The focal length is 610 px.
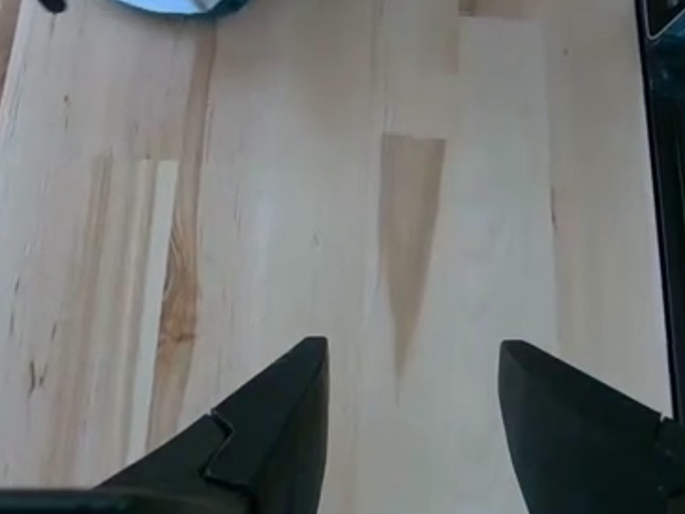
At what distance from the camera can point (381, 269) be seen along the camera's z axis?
279mm

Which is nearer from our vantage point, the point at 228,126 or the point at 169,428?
the point at 169,428

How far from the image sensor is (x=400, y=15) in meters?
0.315

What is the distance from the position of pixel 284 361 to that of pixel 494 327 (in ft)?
0.647

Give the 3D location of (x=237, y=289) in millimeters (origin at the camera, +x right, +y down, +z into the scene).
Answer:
(-47, 15, 275)

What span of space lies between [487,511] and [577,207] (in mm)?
146

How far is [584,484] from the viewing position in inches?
2.88

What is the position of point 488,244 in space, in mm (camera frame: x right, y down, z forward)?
(69, -6, 283)

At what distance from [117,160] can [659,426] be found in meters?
0.270

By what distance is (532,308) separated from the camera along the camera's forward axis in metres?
0.276

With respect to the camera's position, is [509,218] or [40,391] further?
[509,218]

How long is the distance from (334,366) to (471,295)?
0.231ft

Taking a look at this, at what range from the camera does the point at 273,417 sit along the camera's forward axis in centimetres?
7.3

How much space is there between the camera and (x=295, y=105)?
0.983ft

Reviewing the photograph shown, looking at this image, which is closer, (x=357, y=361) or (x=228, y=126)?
(x=357, y=361)

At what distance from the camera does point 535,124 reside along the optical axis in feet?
0.986

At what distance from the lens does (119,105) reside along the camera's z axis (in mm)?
297

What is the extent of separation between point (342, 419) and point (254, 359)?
46 mm

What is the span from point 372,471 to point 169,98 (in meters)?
0.199

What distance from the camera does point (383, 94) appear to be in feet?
0.992

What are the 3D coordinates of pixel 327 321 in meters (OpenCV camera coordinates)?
(-0.007, 0.029, 0.272)
